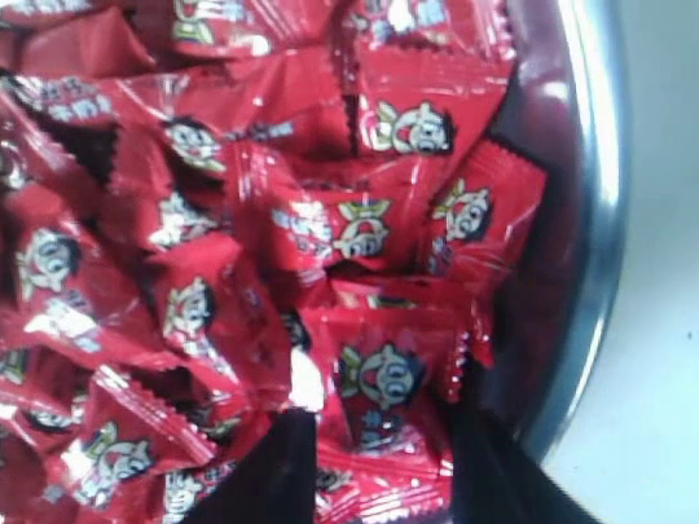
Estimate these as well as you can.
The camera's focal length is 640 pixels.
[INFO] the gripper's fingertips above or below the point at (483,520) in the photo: above
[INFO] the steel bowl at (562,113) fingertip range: 7 centimetres
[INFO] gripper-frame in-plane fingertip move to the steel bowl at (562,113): right by 3 centimetres, up by 6 centimetres
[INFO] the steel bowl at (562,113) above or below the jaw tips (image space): above
